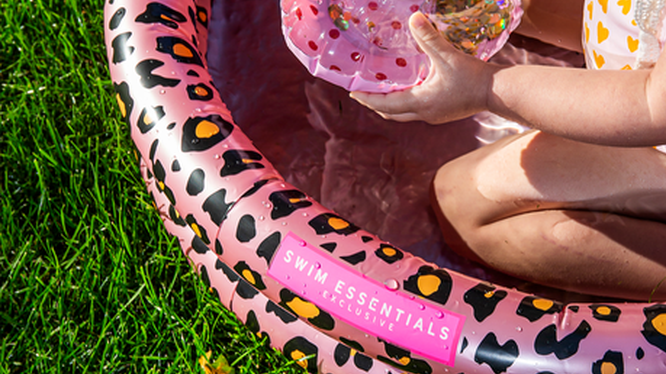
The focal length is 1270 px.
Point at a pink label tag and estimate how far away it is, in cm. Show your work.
Position in the image: (367, 302)
Edges: (274, 255), (456, 347)
Span in pixels = sqrt((456 - 274)^2 + (347 - 255)^2) = 204 px
True span ≈ 11.0 cm
Depth = focal length * true span / span in pixels = 1270 * 11.0 / 204 = 68.5 cm
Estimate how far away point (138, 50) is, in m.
0.75
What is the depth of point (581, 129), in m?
0.71
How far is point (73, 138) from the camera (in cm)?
92.0
